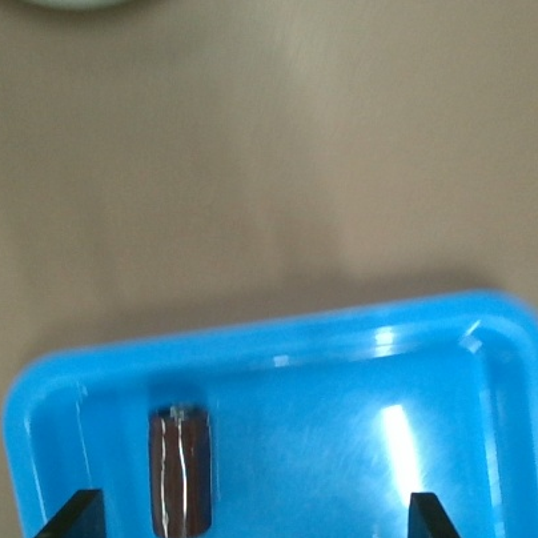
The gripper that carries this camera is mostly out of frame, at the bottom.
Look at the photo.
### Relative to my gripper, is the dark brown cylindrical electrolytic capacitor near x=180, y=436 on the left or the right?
Left.

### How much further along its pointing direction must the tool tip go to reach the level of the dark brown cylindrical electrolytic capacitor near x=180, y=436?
Around 7.8 cm.

